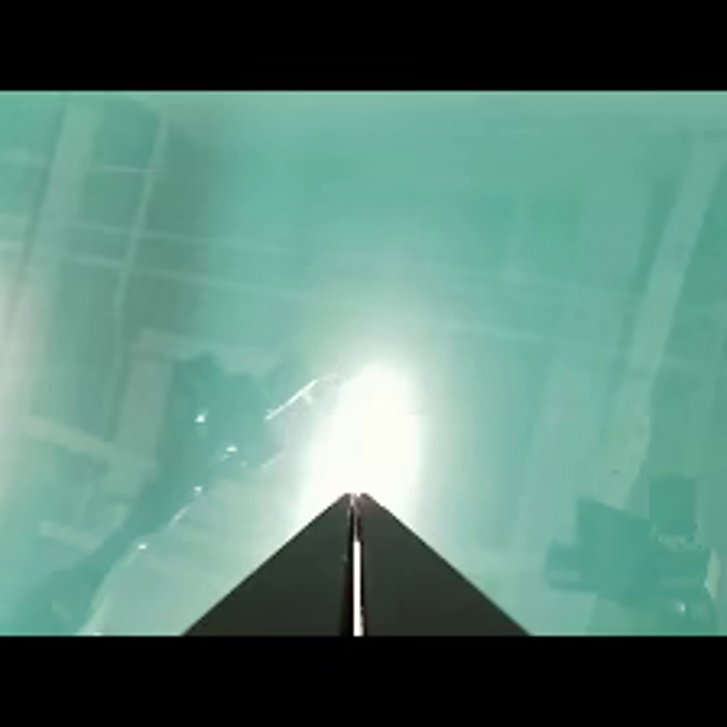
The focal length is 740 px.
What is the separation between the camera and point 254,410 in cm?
41.1

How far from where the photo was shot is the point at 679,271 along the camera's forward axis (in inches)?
13.37

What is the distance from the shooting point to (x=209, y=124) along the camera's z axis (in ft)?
1.428

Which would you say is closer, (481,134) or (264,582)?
(264,582)

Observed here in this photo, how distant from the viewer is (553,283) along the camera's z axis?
0.361 metres

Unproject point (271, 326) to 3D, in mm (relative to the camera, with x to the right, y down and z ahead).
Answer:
(-25, -43, 410)

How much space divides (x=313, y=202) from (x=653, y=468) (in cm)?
22.0

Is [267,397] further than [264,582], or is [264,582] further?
[267,397]

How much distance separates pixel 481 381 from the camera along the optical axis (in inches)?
14.78

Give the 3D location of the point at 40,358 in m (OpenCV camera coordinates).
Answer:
(-0.168, -0.028, 0.455)

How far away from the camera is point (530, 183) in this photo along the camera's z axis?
36.8 cm

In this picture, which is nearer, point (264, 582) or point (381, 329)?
point (264, 582)

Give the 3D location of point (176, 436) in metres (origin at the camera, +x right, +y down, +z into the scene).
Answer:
(-0.078, 0.018, 0.419)

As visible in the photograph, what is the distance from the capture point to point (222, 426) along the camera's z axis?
0.414 m

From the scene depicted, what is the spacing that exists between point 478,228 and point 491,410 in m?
0.092

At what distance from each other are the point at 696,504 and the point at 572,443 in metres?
0.059

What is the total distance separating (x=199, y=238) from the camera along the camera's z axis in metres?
0.428

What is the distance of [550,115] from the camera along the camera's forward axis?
0.368 metres

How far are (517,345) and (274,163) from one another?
6.69 inches

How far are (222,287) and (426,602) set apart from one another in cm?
33.1

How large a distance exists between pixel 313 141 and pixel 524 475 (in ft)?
0.701
